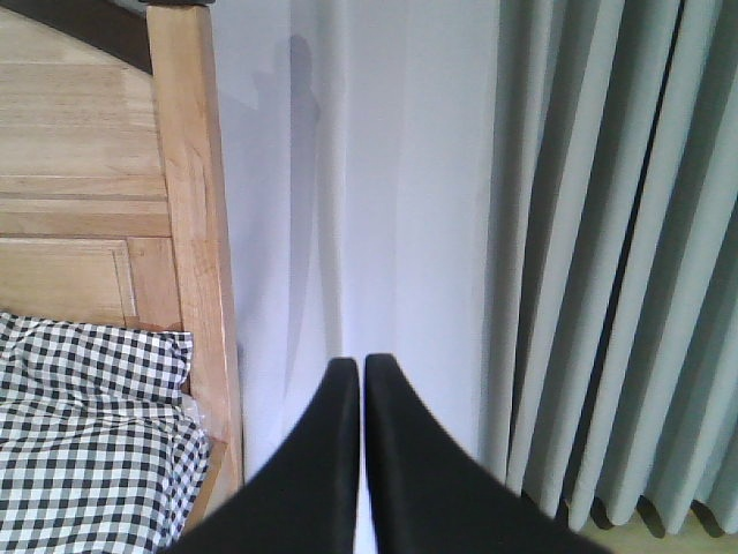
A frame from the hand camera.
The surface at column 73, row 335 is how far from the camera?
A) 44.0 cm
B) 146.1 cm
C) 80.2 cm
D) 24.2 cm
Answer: C)
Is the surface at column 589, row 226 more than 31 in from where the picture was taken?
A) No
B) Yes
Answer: B)
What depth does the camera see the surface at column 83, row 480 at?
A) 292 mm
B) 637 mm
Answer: B)
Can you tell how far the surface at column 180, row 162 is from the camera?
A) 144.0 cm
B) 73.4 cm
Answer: B)
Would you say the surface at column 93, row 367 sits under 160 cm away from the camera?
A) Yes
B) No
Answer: A)
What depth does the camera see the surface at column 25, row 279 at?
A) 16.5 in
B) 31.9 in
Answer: B)
